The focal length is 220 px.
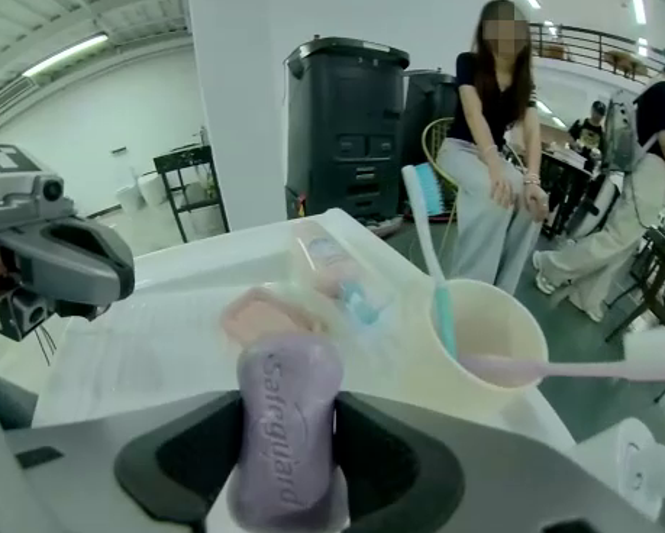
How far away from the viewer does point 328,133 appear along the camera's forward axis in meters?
0.992

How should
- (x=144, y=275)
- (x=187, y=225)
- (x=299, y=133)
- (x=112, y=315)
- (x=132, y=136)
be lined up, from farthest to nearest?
(x=132, y=136) → (x=187, y=225) → (x=299, y=133) → (x=144, y=275) → (x=112, y=315)

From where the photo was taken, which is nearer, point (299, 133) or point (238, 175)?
point (238, 175)

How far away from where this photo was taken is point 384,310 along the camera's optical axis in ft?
0.740

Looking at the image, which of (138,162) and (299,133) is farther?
(138,162)

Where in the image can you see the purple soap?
(287, 387)

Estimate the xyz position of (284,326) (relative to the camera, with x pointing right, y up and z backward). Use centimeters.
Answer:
(-6.3, -8.1, -28.1)

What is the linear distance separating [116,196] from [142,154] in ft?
2.943

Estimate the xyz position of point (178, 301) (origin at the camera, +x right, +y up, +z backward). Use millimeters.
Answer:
(-234, -51, -280)

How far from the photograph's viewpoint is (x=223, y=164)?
68.3cm

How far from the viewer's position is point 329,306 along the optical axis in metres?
0.281

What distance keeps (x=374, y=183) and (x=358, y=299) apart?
3.660ft

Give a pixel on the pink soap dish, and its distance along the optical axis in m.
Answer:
(262, 315), 0.291 m

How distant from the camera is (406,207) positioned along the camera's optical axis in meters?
1.670

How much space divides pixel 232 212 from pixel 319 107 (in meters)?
0.643

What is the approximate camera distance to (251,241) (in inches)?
14.17

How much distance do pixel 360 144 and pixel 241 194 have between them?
2.171 ft

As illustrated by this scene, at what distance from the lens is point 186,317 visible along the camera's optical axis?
0.860ft

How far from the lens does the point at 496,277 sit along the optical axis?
81.3cm
